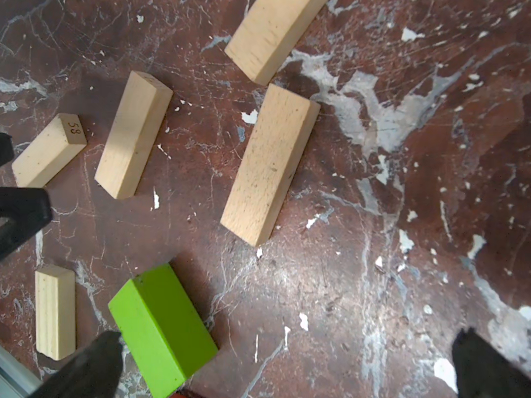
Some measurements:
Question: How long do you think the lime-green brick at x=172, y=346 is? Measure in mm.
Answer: about 60 mm

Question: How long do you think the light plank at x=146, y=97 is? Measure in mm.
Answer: about 78 mm

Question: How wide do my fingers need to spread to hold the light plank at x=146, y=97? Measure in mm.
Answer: about 28 mm

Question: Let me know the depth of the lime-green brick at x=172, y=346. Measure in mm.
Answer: about 183 mm

